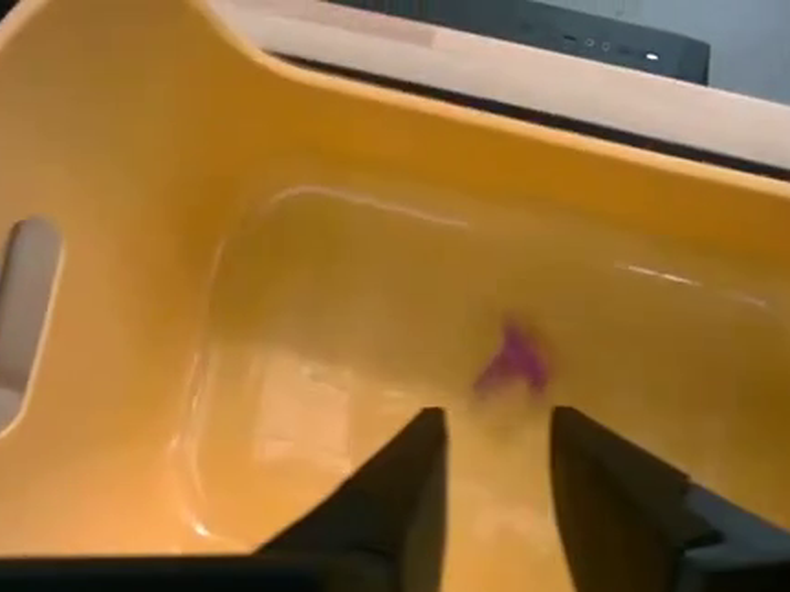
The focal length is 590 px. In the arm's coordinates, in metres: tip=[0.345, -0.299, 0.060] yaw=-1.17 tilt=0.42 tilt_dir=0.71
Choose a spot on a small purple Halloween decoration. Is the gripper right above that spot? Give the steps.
Small purple Halloween decoration: at (510, 358)
Spot straight below the gripper: (516, 403)
Offset right in the image ≈ -0.002 m
Offset up in the image ≈ 0.013 m
Image right, in the arm's axes = (cos(yaw), sin(yaw)) = (cos(-1.17), sin(-1.17)) = (0.390, -0.921)
Image up, in the arm's axes = (-sin(yaw), cos(yaw)) = (0.921, 0.390)
Move = offset right × image right + offset up × image up = -0.002 × (0.390, -0.921) + 0.013 × (0.921, 0.390) = (0.011, 0.007) m
New position = tip + move = (0.345, -0.299) + (0.011, 0.007) = (0.356, -0.292) m
Length of the move = √(0.011² + 0.007²) = 0.013 m
Lined up (within 0.02 m)? 0.013 < 0.02, so yes
